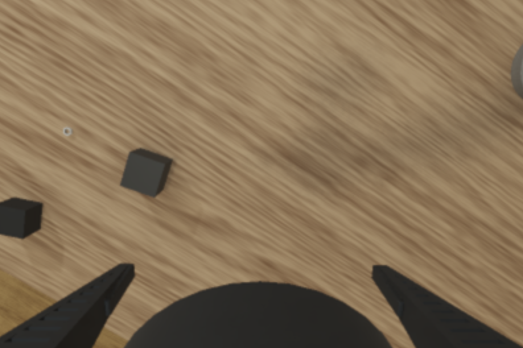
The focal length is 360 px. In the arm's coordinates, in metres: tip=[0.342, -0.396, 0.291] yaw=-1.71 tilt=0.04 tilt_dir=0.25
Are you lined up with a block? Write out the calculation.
Block: at (145, 172)
Spot straight below the gripper: (254, 163)
Error right in the image ≈ -0.130 m
Error up in the image ≈ -0.005 m
Image right, in the arm's axes = (cos(yaw), sin(yaw)) = (cos(-1.71), sin(-1.71)) = (-0.139, -0.990)
Image up, in the arm's axes = (-sin(yaw), cos(yaw)) = (0.990, -0.139)
Move = error right × image right + error up × image up = -0.130 × (-0.139, -0.990) + (-0.005) × (0.990, -0.139) = (0.013, 0.129) m
Target = tip + move = (0.342, -0.396) + (0.013, 0.129) = (0.355, -0.267) m
Distance to move = √(0.013² + 0.129²) = 0.130 m
Lined up (within 0.02 m)? 0.130 ≥ 0.02, so no
